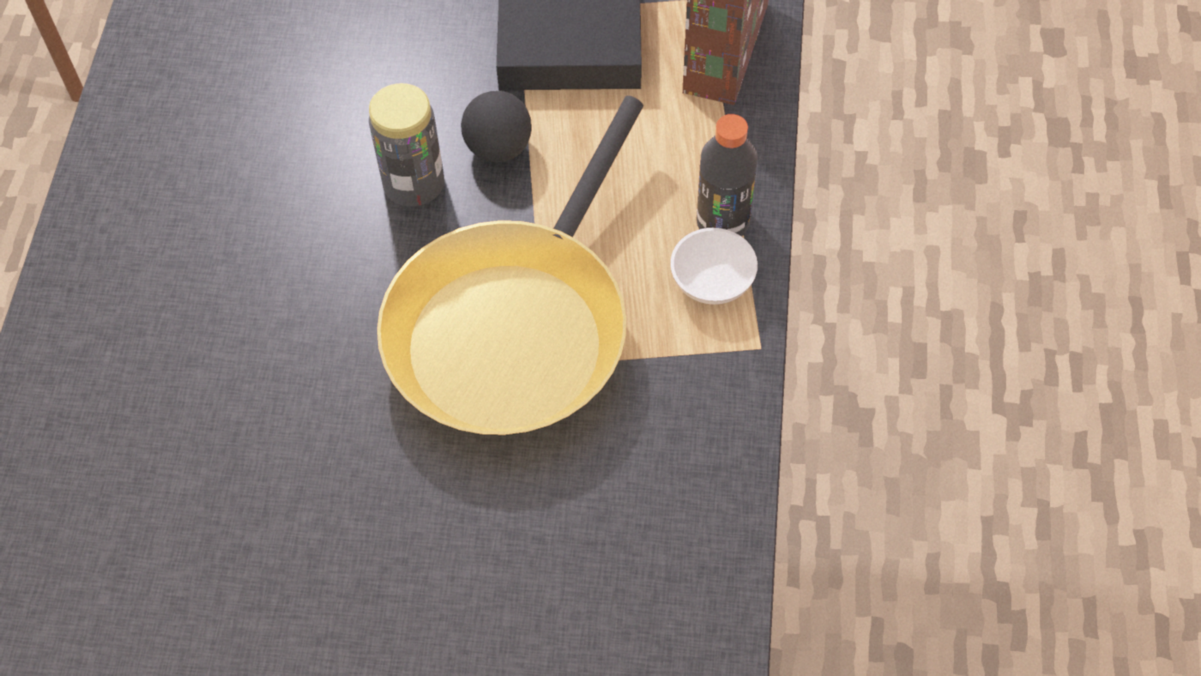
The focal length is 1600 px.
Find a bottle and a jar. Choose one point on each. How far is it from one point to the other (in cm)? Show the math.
Bottle: pixel (727, 178), depth: about 155.0 cm
Jar: pixel (406, 144), depth: about 157.6 cm
Gap in the image plane: about 31.5 cm
Depth gap = 157.6 - 155.0 = 2.6 cm
Straight-line distance = sqrt(gap in the image plane^2 + depth gap^2) = sqrt(31.5^2 + 2.6^2) = 31.6 cm
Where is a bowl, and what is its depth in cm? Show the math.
Location: (714, 265)
Edge pixels: (671, 266), (757, 266)
Apparent size = 757 - 671 = 86 px
Actual size: about 8.6 cm
Distance = focal length * actual size / apparent size = 1600 * 8.6 / 86 = 160.0 cm
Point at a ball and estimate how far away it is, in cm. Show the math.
Location: (496, 126)
Edge pixels: (461, 126), (531, 126)
Apparent size = 531 - 461 = 70 px
Actual size: about 7.2 cm
Distance = focal length * actual size / apparent size = 1600 * 7.2 / 70 = 164.6 cm
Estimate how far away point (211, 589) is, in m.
1.460
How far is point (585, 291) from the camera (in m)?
1.602
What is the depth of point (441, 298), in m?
1.609
